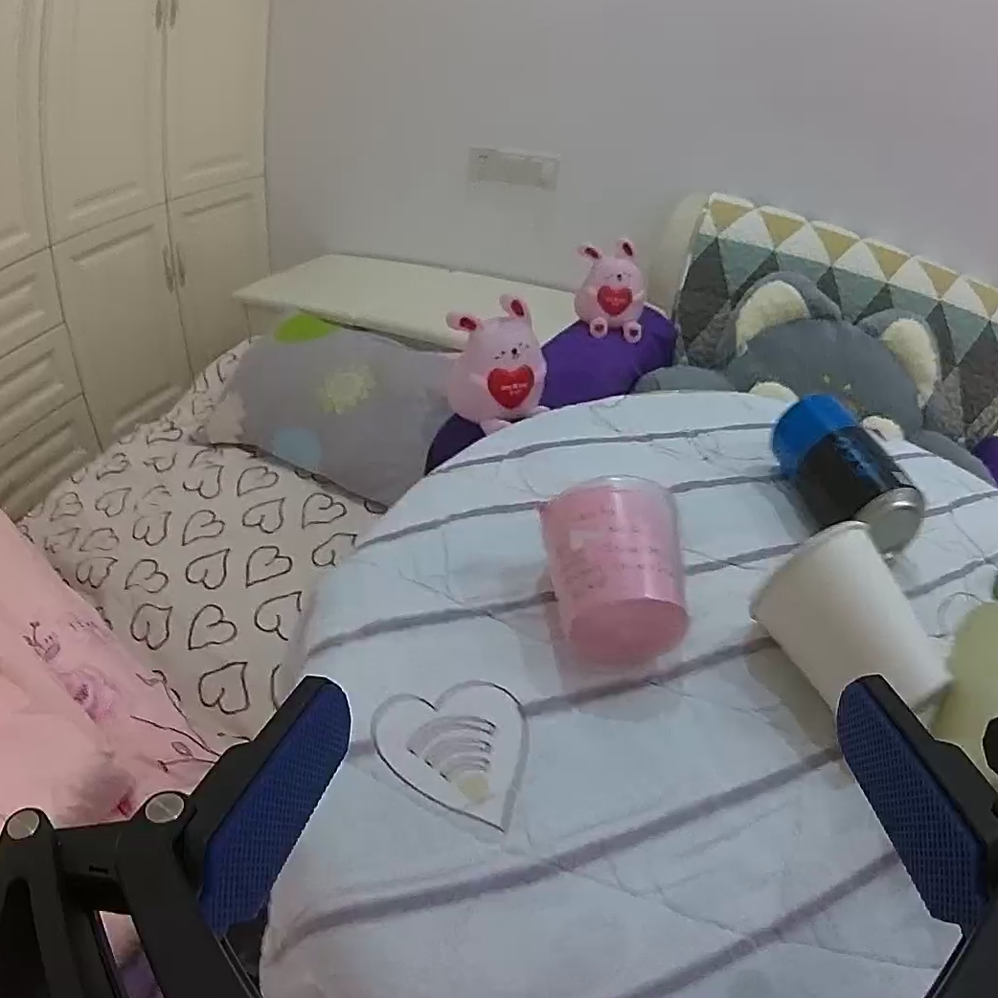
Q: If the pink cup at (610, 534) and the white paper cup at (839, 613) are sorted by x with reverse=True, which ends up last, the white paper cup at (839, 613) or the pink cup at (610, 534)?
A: the pink cup
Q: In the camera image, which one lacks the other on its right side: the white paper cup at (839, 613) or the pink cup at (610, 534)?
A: the white paper cup
